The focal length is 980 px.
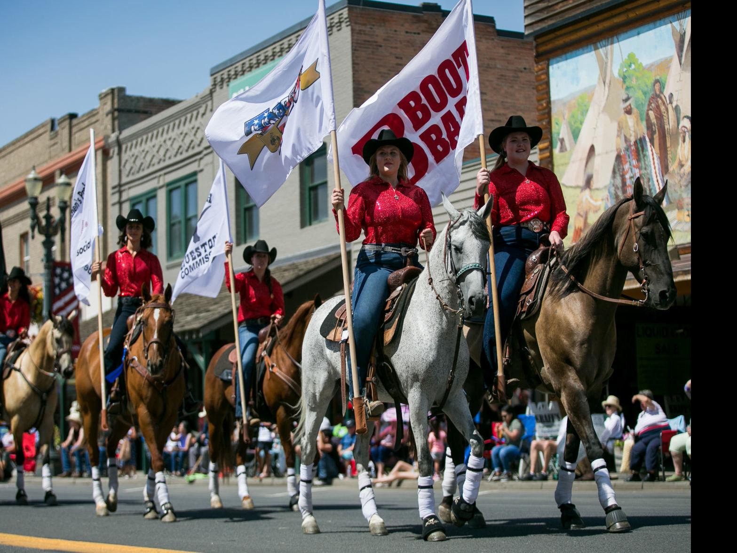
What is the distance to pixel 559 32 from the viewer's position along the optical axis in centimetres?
2030

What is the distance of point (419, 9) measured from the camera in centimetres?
2698

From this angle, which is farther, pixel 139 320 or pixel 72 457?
pixel 72 457

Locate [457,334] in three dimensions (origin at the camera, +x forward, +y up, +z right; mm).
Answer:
(7969, -471, 723)

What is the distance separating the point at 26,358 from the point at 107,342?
2143mm

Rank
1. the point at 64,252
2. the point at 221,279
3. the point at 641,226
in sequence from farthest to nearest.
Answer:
the point at 64,252, the point at 221,279, the point at 641,226

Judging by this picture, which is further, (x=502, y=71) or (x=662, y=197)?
(x=502, y=71)

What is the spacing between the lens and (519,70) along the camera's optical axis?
28.7 m

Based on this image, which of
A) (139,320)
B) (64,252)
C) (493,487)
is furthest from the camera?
(64,252)

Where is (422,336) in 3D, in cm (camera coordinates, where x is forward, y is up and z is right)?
(784, -48, 43)

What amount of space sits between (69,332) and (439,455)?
777 cm

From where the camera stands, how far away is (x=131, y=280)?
39.9 ft

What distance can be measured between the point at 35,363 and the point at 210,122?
20.6 feet

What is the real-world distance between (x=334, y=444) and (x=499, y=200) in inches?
511

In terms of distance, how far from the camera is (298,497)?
11938 millimetres

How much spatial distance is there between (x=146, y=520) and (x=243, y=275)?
344cm

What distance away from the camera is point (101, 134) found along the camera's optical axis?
3566 cm

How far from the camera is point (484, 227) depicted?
24.4ft

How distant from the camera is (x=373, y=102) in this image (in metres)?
9.78

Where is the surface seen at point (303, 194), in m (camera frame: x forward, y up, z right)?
(26.84, 2.24, -1.78)

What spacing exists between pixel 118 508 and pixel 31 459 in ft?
48.8

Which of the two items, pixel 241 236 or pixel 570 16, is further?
pixel 241 236

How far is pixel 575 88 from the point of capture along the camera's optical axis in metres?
19.9
